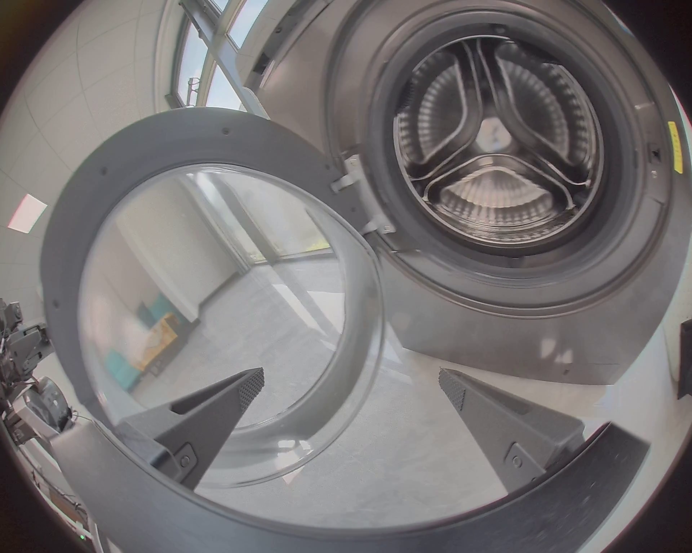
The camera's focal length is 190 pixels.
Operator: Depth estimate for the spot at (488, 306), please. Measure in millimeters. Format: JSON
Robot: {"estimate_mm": 257}
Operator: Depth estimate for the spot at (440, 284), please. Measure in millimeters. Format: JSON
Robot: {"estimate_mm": 300}
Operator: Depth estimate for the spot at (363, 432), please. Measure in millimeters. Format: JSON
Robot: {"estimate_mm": 406}
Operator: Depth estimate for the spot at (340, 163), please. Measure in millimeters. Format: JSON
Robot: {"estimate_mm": 259}
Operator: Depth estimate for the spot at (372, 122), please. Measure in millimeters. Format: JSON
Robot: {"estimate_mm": 189}
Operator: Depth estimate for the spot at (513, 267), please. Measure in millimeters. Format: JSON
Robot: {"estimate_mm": 215}
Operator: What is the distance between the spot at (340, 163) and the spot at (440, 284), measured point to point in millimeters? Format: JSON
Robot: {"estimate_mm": 254}
